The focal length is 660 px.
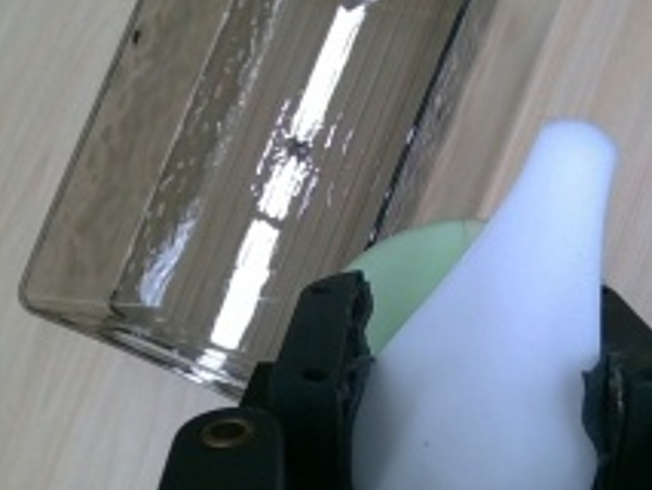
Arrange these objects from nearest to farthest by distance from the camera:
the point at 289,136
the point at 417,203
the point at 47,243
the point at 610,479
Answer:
the point at 610,479 < the point at 47,243 < the point at 417,203 < the point at 289,136

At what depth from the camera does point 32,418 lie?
40.5 centimetres

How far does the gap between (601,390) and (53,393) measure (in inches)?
15.06

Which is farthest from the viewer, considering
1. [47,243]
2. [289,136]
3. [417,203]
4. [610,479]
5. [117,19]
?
[117,19]

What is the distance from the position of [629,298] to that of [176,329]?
252 millimetres

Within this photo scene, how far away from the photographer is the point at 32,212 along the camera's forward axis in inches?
16.71

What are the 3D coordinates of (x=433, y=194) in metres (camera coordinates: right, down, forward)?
(0.060, -0.028, 0.367)

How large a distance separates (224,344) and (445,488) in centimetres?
30.8

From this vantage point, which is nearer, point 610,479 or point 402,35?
point 610,479

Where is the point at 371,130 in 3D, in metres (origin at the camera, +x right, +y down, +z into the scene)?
(0.027, -0.064, 0.380)

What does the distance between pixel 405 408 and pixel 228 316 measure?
30.3 cm

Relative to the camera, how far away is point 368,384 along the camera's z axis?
93 mm

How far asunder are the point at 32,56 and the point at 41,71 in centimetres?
1.2

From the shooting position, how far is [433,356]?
3.55 inches

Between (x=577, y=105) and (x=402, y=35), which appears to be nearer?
(x=577, y=105)

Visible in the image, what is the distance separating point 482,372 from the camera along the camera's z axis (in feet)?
0.28

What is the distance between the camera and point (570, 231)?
96 mm

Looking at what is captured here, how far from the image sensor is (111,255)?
0.39m

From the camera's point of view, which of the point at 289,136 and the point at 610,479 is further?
the point at 289,136

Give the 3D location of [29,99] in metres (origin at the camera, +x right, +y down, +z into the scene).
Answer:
(-0.182, -0.089, 0.436)

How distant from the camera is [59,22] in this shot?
1.438 ft

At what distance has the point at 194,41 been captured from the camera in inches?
15.34
